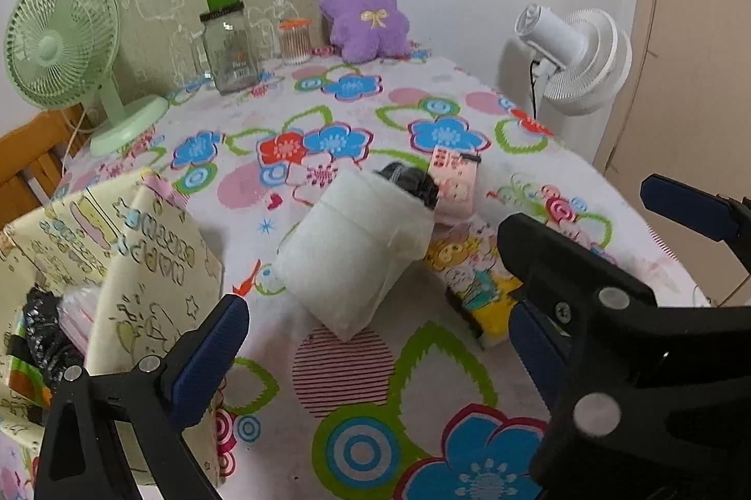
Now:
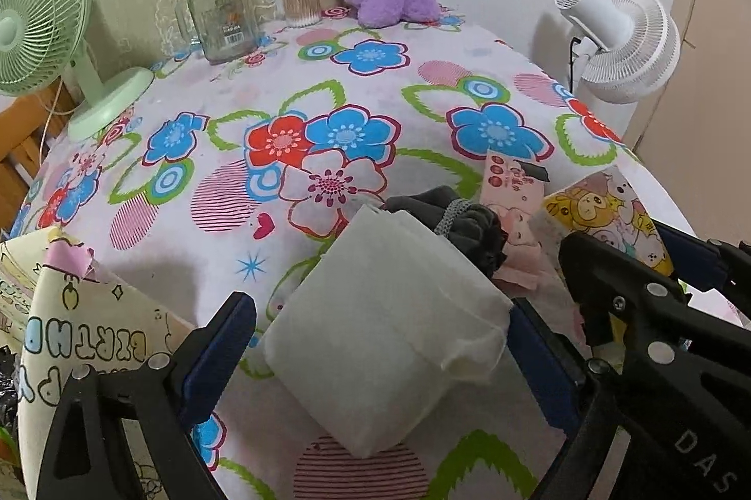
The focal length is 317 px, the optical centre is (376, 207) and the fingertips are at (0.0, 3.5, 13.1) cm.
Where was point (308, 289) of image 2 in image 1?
[307, 221]
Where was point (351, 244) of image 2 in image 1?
[333, 190]
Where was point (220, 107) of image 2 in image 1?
[234, 126]
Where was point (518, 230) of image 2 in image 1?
[453, 193]
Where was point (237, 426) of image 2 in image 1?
[251, 331]
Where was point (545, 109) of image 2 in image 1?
[488, 117]
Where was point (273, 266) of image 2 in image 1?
[282, 225]
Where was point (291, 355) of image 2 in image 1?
[296, 263]
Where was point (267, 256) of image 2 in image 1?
[277, 219]
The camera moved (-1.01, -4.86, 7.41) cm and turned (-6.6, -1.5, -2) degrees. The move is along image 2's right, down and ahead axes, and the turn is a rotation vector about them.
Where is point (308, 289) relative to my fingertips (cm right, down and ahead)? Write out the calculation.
In image 1: (307, 221)
Lens distortion: small
With the camera's turn undone = (307, 221) rotated by (6.6, 1.5, 2) degrees = (316, 182)
Shift in y = 182 − 289 = -107 px
Pixels from centre = 182 − 207 = -25 px
Depth = (focal length × move down − pixels from centre × move ahead) ÷ shift = (317 × (-4.86) − (-25) × 7.41) ÷ (-107) = (-1540.62 − (-185.25)) ÷ (-107) = -1355.37 ÷ (-107) = 12.7 cm
Right of the camera = (x − centre x) × depth ÷ focal length = (308 − 376) × 12.7 ÷ 317 = -2.7 cm
Down from the camera = (y − centre y) × depth ÷ focal length = (289 − 207) × 12.7 ÷ 317 = 3.3 cm
Offset = (right, down, depth) − fingertips = (-2.7, 3.3, 12.7) − (0.0, 3.5, 13.1) = (-2.7, -0.2, -0.4) cm
Between the fingers? maybe
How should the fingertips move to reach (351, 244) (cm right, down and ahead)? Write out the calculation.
In image 1: (333, 190)
Lens distortion: small
With the camera's turn undone = (333, 190) rotated by (6.6, 1.5, 2) degrees = (342, 152)
Shift in y = 152 − 244 = -92 px
Pixels from centre = 152 − 207 = -55 px
Depth = (focal length × move down − pixels from centre × move ahead) ÷ shift = (317 × (-4.86) − (-55) × 7.41) ÷ (-92) = (-1540.62 − (-407.55)) ÷ (-92) = -1133.07 ÷ (-92) = 12.3 cm
Right of the camera = (x − centre x) × depth ÷ focal length = (351 − 376) × 12.3 ÷ 317 = -1.0 cm
Down from the camera = (y − centre y) × depth ÷ focal length = (244 − 207) × 12.3 ÷ 317 = 1.4 cm
Offset = (right, down, depth) − fingertips = (-1.0, 1.4, 12.3) − (0.0, 3.5, 13.1) = (-1.0, -2.1, -0.8) cm
Between the fingers? no
